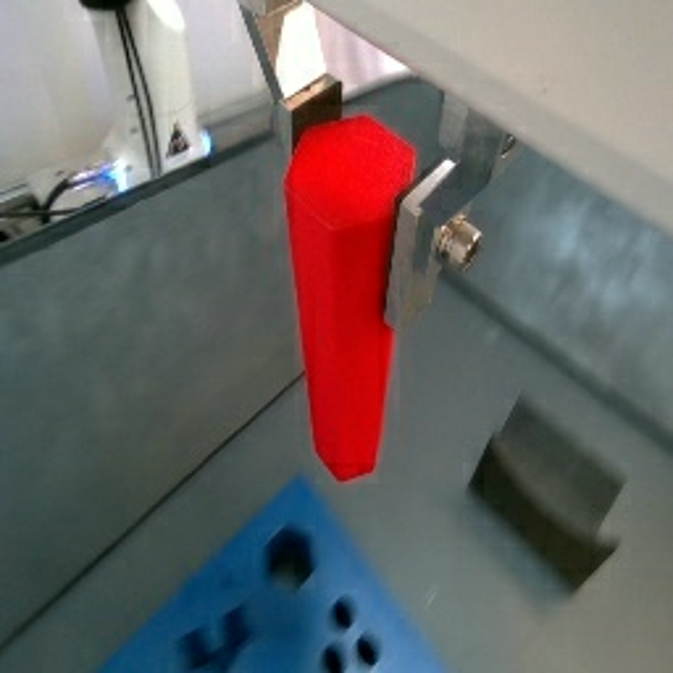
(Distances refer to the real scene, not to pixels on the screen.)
distance pixel (19, 571) to pixel (364, 408) - 34.3cm.
more distant of pixel (19, 571) / pixel (556, 261) - Pixel (556, 261).
nearer the camera, pixel (495, 395) or pixel (103, 219) - Pixel (103, 219).
